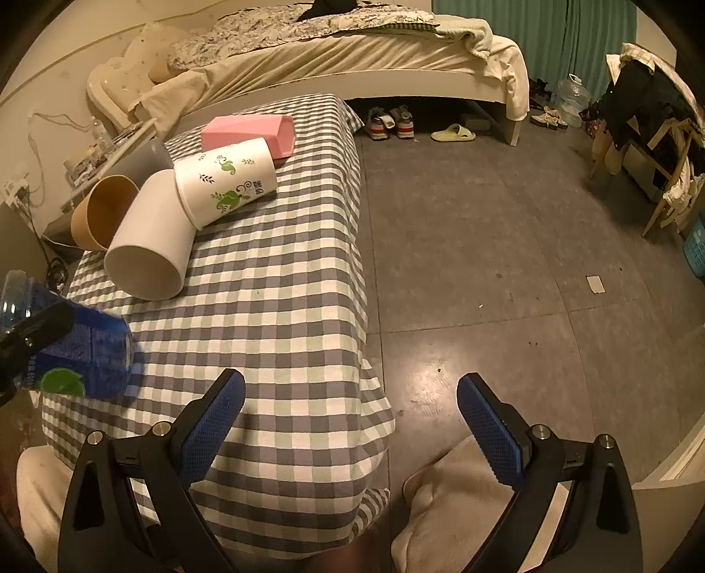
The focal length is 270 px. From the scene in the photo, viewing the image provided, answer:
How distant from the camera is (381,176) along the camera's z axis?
102.0 centimetres

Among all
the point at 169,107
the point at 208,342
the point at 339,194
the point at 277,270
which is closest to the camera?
the point at 208,342

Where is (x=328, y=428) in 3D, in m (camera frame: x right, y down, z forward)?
(-0.012, 0.069, 0.131)

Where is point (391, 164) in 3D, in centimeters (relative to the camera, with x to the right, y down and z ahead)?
(16.7, -56.5, 106.0)

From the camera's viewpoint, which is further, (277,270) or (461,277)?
(461,277)

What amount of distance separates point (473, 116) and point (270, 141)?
4.843 ft

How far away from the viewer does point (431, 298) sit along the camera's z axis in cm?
72.9

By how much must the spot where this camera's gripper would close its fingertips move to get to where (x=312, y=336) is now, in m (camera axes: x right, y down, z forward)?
(-0.024, -0.013, 0.029)

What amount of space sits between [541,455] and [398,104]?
152.3 cm

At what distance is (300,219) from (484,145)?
1352mm

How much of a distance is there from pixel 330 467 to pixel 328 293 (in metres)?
0.103

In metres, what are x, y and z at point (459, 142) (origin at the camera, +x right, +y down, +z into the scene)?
(0.538, -0.770, 1.129)

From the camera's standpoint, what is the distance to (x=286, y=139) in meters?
0.247

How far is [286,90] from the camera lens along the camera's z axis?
88.8 centimetres

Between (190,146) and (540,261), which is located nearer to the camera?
(190,146)

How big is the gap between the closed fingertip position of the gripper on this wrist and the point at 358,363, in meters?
0.032

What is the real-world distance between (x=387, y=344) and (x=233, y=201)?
55.4 cm

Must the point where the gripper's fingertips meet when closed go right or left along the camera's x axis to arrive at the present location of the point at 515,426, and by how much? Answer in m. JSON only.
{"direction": "right", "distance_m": 0.051}

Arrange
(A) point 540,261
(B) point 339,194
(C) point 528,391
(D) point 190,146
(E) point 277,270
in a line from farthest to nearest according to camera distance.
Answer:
(A) point 540,261
(C) point 528,391
(D) point 190,146
(B) point 339,194
(E) point 277,270

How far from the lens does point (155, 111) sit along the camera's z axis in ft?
2.716

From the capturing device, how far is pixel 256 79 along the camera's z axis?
33.07 inches

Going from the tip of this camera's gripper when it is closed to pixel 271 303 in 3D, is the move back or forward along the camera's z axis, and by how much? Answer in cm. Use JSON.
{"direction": "forward", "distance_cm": 4.4}

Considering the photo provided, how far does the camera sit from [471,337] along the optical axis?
0.658 metres

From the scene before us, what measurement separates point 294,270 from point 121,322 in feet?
0.461

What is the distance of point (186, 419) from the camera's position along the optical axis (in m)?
0.069

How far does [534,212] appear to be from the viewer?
2.805 feet

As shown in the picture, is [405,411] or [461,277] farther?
[461,277]
